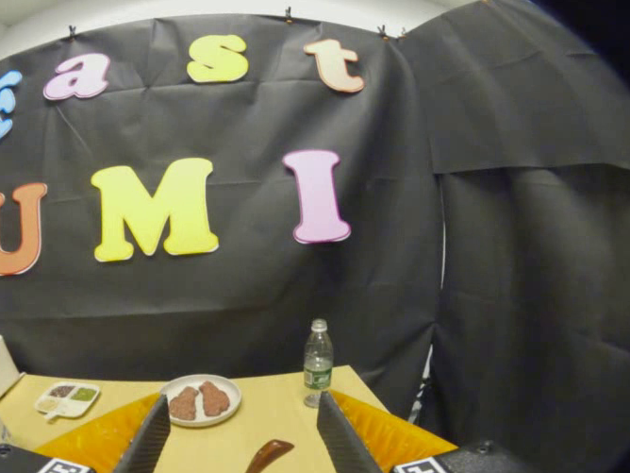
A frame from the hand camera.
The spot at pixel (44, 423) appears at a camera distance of 330 mm.
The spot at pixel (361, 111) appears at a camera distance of 977 mm.
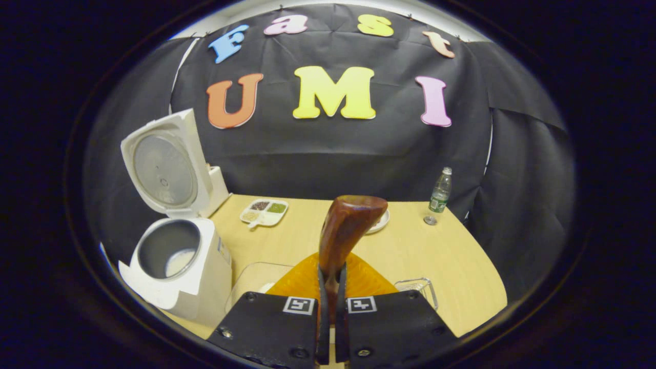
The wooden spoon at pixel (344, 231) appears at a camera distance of 88 mm.
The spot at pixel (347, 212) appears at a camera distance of 82 mm.
